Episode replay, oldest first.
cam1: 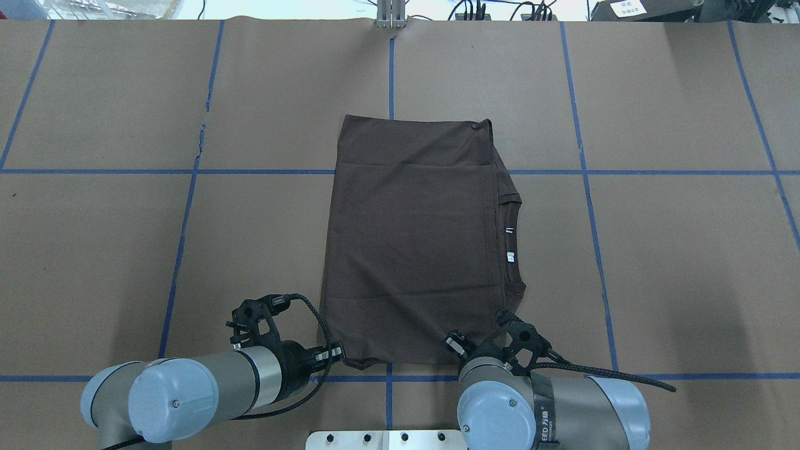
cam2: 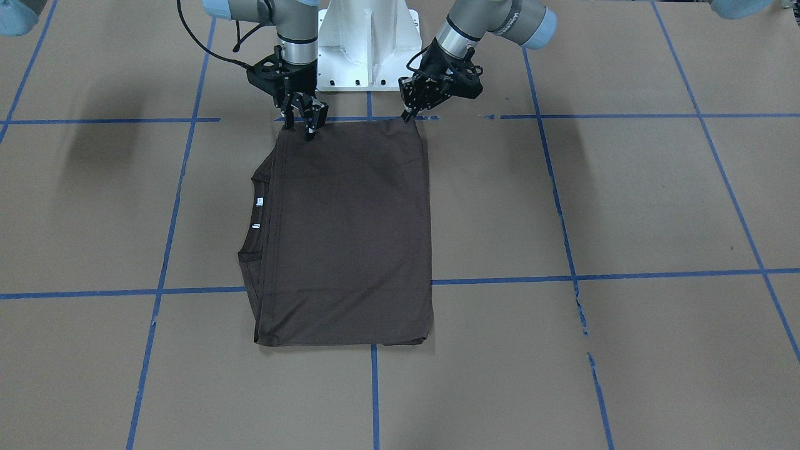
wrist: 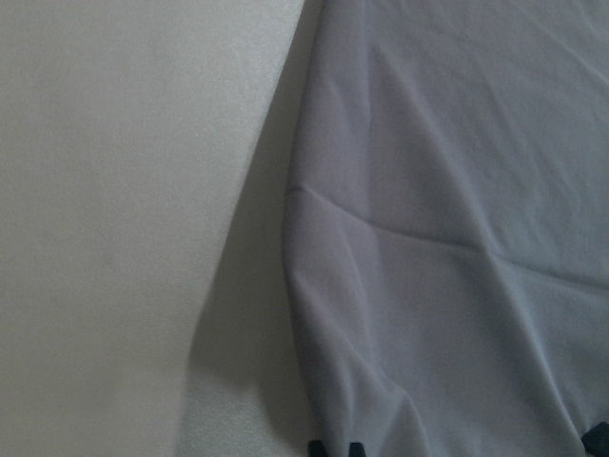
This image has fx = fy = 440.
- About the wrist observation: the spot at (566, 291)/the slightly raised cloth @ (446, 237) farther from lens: spot at (566, 291)
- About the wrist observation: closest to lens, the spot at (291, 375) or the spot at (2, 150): spot at (2, 150)
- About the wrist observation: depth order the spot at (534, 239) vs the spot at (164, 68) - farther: spot at (534, 239)
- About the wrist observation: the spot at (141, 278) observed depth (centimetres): 16.6
